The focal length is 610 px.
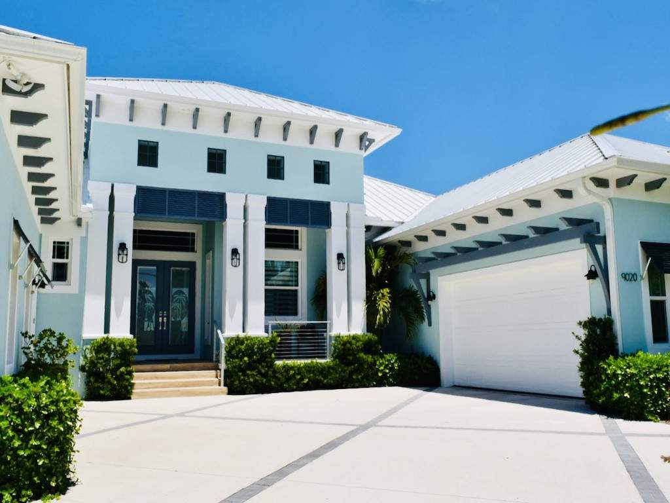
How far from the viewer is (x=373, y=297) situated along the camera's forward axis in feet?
50.1

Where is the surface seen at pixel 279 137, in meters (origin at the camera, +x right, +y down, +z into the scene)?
(-1.41, -2.85, 15.31)

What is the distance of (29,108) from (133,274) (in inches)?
419

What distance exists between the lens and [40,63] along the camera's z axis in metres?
5.07

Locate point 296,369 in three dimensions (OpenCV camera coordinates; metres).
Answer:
(-0.88, 2.69, 13.95)

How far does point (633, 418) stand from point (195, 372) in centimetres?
911

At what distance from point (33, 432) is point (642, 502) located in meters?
4.77

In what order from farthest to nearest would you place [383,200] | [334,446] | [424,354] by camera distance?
[383,200] > [424,354] > [334,446]

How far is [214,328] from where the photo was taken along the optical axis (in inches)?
606

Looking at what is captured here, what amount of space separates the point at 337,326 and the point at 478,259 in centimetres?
406

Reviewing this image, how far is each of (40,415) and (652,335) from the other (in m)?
9.15

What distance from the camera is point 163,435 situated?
809 cm

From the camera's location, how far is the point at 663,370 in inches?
334

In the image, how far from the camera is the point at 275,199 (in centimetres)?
1508

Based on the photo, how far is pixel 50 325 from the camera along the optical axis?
12.8 metres

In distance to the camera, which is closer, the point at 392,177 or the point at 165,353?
the point at 165,353

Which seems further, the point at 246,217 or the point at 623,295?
the point at 246,217

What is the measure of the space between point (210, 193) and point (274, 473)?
957cm

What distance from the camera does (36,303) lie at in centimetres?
1233

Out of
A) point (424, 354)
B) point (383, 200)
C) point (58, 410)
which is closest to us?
point (58, 410)

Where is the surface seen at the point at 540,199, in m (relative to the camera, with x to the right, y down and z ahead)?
(3.91, -0.99, 11.58)

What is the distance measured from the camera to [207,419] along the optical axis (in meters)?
9.66

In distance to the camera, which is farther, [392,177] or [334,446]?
[392,177]
